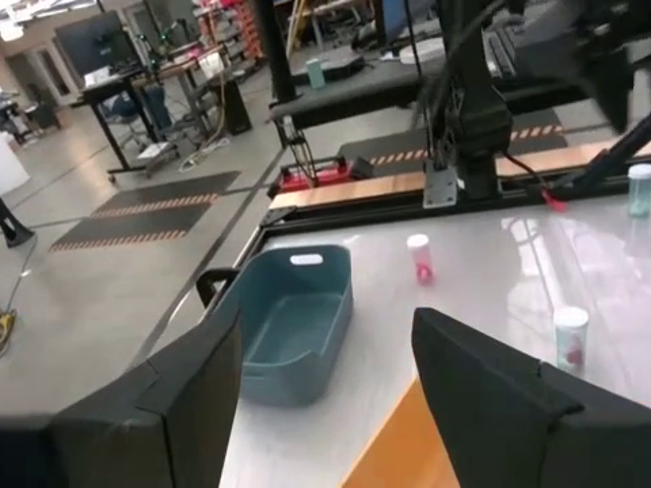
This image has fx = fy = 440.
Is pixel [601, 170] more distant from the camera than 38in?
No
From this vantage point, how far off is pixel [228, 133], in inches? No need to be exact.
Roughly 188in from the viewpoint.
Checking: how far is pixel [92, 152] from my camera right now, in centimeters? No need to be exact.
That's 526cm.
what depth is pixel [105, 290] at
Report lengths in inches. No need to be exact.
Approximately 104in.
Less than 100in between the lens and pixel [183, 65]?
No
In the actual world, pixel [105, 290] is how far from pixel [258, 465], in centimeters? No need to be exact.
It's about 257cm.
